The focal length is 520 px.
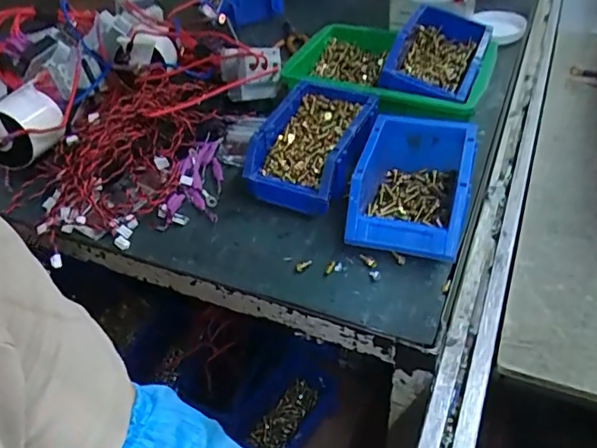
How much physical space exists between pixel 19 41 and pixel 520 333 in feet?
2.31

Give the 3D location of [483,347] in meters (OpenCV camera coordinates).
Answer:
(0.164, 0.110, 0.464)

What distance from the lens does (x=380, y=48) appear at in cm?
72.2

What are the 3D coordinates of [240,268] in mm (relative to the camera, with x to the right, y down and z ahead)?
(-58, 44, 517)

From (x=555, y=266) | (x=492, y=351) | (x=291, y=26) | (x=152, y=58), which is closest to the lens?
(x=492, y=351)

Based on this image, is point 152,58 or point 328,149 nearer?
point 328,149

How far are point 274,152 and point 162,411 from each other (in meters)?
0.34

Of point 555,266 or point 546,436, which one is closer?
point 555,266

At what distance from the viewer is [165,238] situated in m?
0.56

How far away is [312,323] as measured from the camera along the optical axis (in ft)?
1.58

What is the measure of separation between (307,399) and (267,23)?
2.091ft

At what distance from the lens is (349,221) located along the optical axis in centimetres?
51.2

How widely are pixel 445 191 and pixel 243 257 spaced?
0.735 feet

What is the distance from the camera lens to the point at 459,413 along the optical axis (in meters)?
0.42

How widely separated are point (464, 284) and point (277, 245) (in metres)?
0.19

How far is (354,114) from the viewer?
23.91 inches

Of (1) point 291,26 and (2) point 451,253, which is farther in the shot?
(1) point 291,26

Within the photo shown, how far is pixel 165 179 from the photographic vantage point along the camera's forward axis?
24.03 inches

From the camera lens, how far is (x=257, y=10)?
924 mm

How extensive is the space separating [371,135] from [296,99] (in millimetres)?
116

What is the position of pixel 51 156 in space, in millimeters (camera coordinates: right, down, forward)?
(-320, -87, 676)

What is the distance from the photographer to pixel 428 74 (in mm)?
663

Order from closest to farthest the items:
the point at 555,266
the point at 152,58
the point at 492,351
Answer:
the point at 492,351, the point at 555,266, the point at 152,58
